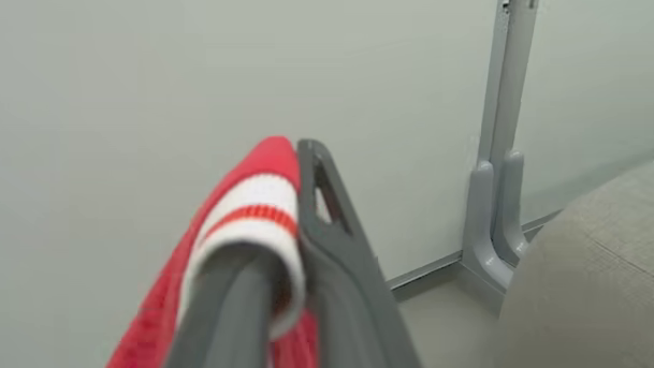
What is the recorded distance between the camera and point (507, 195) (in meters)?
0.865

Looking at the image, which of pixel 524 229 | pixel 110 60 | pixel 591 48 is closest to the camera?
pixel 110 60

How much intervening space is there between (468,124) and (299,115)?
0.285 m

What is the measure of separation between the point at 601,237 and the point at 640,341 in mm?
94

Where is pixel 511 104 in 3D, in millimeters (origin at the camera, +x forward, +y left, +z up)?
(794, -270, 119)

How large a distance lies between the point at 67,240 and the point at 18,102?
152 millimetres

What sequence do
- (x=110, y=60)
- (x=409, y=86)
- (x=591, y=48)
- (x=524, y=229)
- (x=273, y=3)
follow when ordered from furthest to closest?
(x=524, y=229)
(x=591, y=48)
(x=409, y=86)
(x=273, y=3)
(x=110, y=60)

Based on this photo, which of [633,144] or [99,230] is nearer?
[99,230]

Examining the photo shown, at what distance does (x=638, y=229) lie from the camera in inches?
19.51

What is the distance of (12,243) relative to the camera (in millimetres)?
480

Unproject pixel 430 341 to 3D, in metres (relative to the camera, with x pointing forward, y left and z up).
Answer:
(0.812, -0.148, -0.227)

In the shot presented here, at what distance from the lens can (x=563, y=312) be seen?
51.6 cm

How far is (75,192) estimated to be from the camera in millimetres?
492

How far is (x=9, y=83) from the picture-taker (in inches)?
16.31

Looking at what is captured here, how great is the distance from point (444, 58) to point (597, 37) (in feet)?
1.025

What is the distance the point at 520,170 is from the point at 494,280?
176mm

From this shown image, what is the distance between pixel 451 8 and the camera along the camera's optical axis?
652mm

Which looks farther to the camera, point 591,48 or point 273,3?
point 591,48

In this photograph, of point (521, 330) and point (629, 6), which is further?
point (629, 6)

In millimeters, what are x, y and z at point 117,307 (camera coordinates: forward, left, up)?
(575, 230, -136)

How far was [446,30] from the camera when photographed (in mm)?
664

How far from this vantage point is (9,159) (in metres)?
0.443

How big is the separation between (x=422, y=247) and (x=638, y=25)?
1.664 feet
